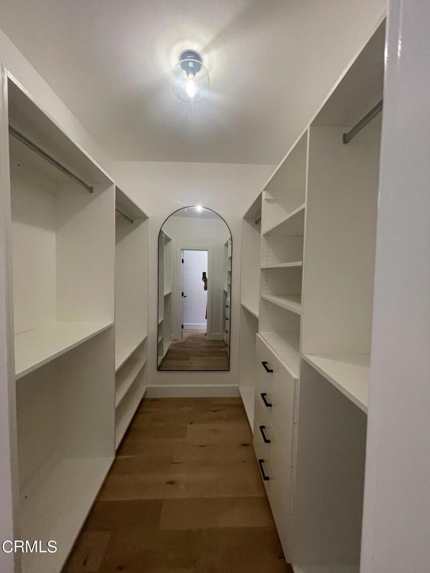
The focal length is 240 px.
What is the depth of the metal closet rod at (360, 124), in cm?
85.2
